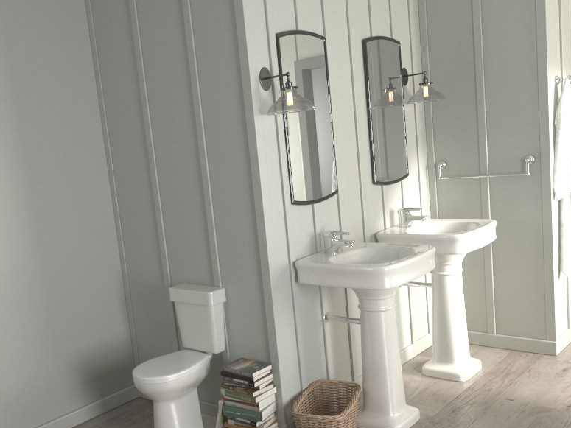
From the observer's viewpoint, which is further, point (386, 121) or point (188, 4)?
point (386, 121)

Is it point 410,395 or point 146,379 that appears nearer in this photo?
point 146,379

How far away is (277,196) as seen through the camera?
3.24m

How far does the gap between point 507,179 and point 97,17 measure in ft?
8.74

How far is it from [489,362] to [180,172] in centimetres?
227

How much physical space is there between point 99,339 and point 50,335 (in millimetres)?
346

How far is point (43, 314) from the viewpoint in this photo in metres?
3.48

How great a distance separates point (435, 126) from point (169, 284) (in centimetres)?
207

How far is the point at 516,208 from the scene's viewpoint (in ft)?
13.9

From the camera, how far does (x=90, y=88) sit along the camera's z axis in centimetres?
375

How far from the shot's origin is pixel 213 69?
10.6 ft

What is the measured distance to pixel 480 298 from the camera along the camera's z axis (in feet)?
14.6

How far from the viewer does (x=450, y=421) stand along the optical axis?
3409mm

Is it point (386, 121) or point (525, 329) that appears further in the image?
point (525, 329)

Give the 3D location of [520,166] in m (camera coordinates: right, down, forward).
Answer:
(1.42, -0.28, 4.19)

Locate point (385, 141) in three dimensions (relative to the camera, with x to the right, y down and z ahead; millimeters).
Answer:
(596, -432, 4047)

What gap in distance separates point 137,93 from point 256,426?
6.20 ft

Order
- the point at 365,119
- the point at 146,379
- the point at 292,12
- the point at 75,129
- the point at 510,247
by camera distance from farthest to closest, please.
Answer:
the point at 510,247
the point at 365,119
the point at 75,129
the point at 292,12
the point at 146,379

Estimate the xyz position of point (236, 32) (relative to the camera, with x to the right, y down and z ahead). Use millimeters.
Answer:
(-229, -848, 3076)

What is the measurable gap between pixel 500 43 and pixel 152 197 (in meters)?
2.29

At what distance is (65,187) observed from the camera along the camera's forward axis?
11.8 ft

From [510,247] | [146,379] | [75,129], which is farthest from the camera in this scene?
[510,247]

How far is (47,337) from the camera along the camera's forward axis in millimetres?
3494
